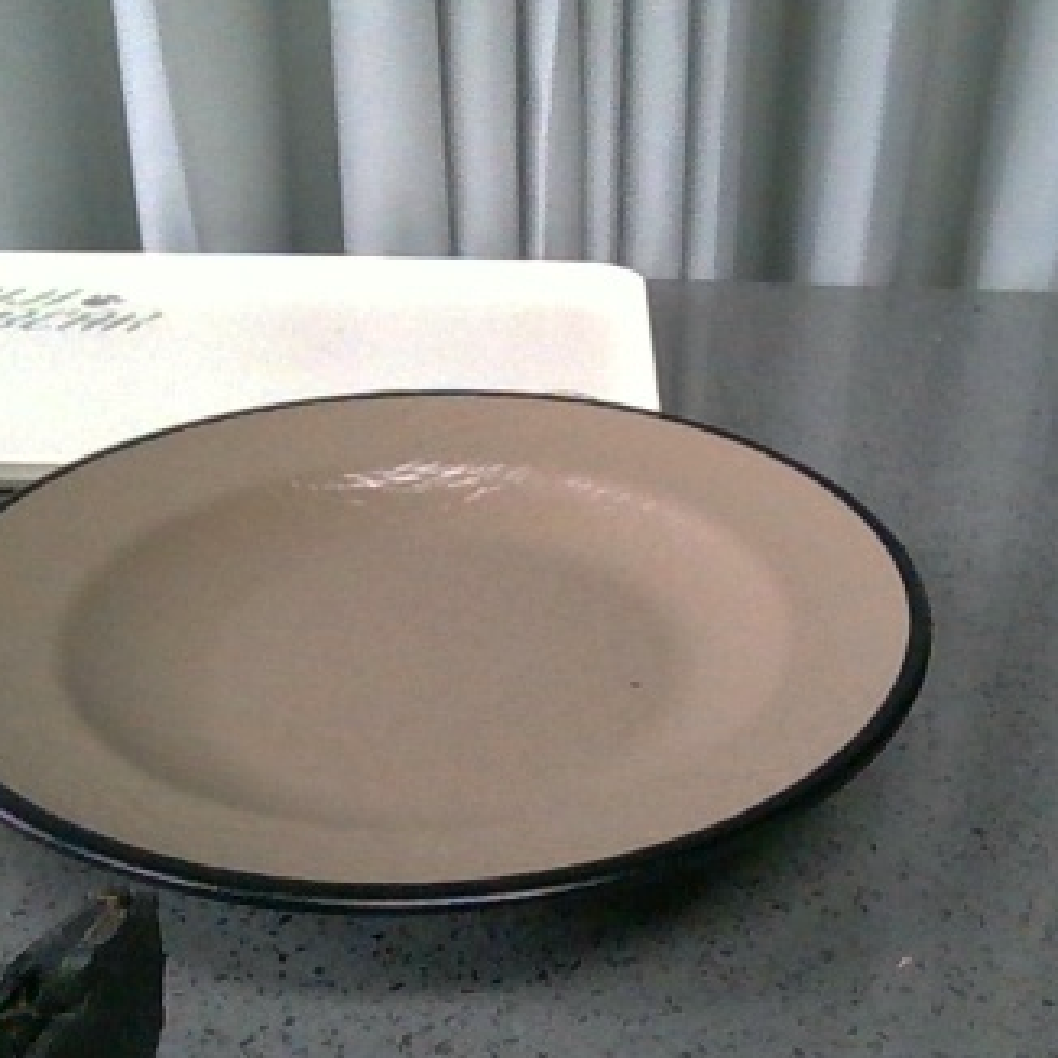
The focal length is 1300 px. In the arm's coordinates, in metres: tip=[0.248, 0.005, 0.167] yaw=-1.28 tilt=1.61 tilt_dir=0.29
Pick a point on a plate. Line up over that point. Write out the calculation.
Plate: at (410, 640)
Going straight down, the gripper lands: below the picture
Error right in the picture ≈ -0.046 m
Error up in the picture ≈ 0.211 m
Picture right, in the arm's axes = (cos(yaw), sin(yaw)) = (cos(-1.28), sin(-1.28)) = (0.287, -0.958)
Picture up, in the arm's axes = (-sin(yaw), cos(yaw)) = (0.958, 0.287)
Move = error right × picture right + error up × picture up = -0.046 × (0.287, -0.958) + 0.211 × (0.958, 0.287) = (0.189, 0.105) m
New position = tip + move = (0.248, 0.005) + (0.189, 0.105) = (0.437, 0.110) m
Length of the move = √(0.189² + 0.105²) = 0.216 m
Lined up to begin with (within 0.02 m)? 0.216 ≥ 0.02, so no
